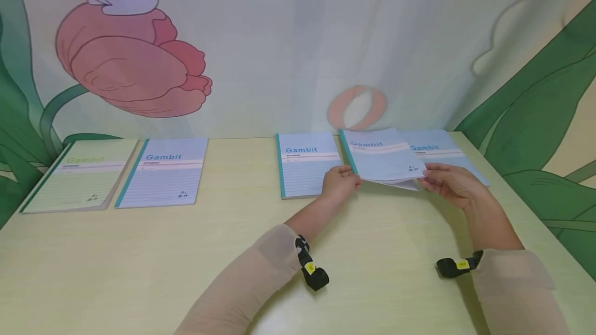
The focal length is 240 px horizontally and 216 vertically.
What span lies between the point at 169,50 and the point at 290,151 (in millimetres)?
310

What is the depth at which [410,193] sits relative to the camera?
20.10 inches

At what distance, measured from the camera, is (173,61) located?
1.410ft

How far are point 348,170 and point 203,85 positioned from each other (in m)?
0.343

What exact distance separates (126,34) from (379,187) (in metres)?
0.549

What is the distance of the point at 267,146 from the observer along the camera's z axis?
0.590 meters

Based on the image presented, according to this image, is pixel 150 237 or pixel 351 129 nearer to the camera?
pixel 150 237

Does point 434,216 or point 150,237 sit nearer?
point 150,237

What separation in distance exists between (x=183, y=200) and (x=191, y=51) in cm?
30.5

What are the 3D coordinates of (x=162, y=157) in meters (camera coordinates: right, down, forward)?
(-0.305, -0.027, 0.543)

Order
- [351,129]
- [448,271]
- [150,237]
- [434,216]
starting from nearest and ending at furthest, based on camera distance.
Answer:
[448,271], [150,237], [434,216], [351,129]

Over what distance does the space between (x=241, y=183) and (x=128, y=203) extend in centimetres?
21.4

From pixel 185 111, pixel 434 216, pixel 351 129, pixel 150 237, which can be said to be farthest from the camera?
pixel 351 129

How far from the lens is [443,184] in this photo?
462 millimetres

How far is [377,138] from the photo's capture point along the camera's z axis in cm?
59.9

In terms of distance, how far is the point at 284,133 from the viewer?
61.8 cm

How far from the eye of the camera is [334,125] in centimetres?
60.2

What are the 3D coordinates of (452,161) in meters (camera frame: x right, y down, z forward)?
(0.366, -0.018, 0.572)

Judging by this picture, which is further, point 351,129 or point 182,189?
point 351,129

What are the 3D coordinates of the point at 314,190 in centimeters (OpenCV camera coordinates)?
(3.4, 5.1, 49.9)

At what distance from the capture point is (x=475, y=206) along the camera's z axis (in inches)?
15.31

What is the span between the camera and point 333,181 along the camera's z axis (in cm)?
39.9

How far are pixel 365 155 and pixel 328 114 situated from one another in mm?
143
